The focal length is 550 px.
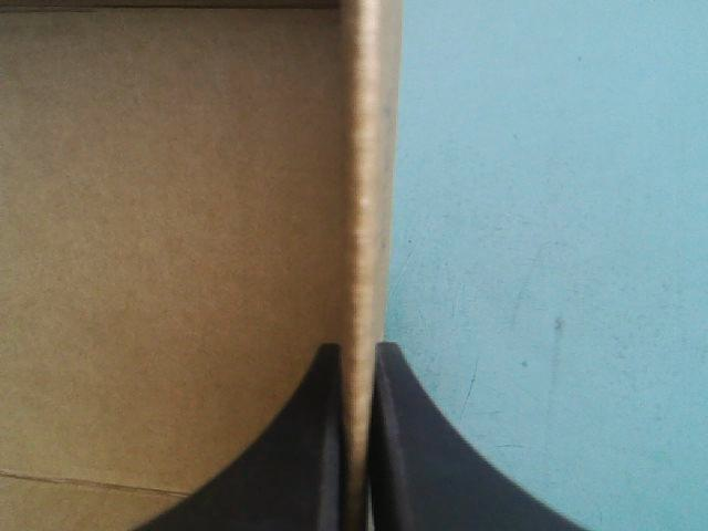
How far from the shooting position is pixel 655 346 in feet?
1.266

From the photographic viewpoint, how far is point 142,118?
6.55 inches

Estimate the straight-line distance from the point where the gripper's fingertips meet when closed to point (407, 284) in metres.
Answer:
0.279

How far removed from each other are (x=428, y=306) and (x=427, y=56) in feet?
0.672

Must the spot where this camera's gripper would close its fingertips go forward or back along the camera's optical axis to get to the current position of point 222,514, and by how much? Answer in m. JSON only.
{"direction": "back", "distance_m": 0.061}

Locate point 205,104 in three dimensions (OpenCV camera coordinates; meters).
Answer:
(-0.044, -0.040, 0.163)

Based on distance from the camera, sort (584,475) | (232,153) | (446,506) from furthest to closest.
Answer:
(584,475) > (232,153) > (446,506)

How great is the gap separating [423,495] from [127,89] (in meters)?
0.145

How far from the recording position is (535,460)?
1.202 ft

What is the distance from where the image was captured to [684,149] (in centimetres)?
42.5

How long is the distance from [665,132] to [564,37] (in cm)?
11.0

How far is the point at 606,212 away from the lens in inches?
16.22

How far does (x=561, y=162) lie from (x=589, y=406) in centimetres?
18.0

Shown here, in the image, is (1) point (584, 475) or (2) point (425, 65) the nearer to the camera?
(1) point (584, 475)

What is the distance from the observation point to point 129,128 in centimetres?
16.8

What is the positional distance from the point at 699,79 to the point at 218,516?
1.659 feet

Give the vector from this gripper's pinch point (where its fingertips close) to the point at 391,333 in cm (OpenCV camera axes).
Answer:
(2.6, 3.5, 26.7)

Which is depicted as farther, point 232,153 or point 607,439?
point 607,439

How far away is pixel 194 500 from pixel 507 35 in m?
0.459

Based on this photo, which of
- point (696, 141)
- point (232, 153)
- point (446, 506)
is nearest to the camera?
point (446, 506)

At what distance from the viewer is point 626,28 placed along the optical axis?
45.3 cm

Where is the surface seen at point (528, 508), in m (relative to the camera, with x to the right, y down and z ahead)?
(0.020, 0.031, 0.064)

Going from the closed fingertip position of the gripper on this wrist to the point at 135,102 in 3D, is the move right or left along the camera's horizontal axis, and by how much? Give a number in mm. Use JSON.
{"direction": "left", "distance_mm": 66}

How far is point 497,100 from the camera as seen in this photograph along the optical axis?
17.20 inches

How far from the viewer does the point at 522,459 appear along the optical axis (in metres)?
0.366

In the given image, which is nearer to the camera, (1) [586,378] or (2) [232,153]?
(2) [232,153]

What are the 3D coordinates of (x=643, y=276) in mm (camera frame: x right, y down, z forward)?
(211, 26, 399)
